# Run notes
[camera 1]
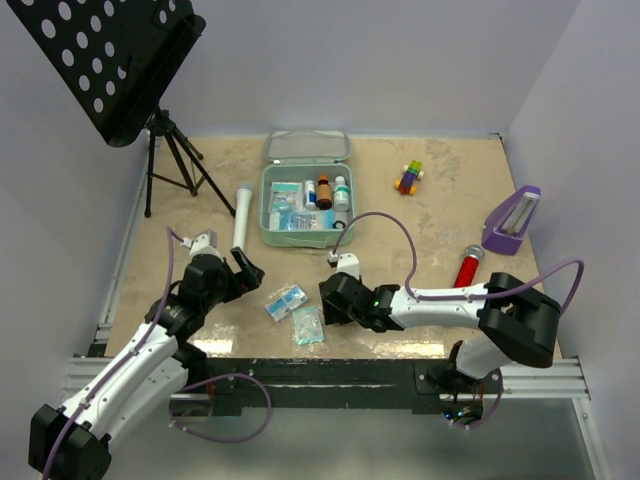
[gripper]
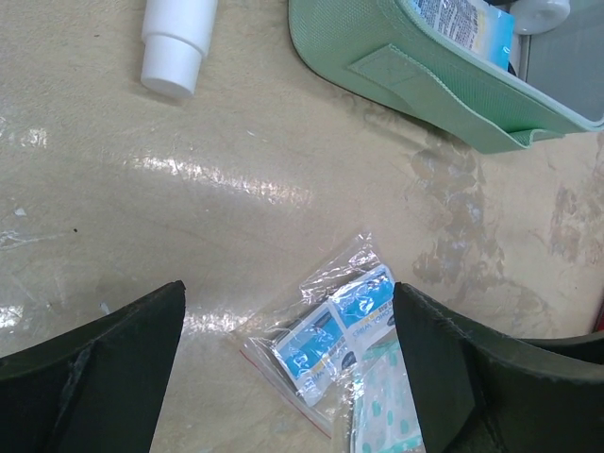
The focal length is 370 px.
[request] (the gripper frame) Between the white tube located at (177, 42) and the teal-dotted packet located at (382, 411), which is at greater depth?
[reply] the teal-dotted packet
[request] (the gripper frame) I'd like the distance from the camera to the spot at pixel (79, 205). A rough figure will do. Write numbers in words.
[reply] seven inches
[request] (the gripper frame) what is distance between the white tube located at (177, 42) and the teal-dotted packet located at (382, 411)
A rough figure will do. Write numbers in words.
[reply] eleven inches
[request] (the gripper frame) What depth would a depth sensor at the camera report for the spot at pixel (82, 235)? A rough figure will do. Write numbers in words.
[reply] seven inches
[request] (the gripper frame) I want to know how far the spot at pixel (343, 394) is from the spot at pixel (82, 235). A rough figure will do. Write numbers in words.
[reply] eight inches
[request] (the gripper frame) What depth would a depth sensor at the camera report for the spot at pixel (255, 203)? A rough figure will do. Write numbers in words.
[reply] nine inches
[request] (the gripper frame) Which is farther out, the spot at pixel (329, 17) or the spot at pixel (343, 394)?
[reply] the spot at pixel (343, 394)
